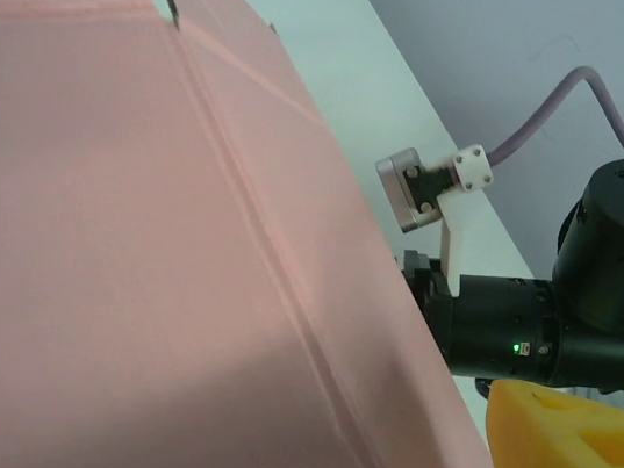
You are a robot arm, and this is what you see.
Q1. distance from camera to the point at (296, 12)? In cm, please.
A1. The depth is 45.5 cm.

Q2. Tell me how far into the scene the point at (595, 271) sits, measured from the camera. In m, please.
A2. I'd say 0.186 m.

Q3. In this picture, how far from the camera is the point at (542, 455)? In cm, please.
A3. Around 6.4 cm.

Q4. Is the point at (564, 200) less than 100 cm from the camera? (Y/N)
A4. Y

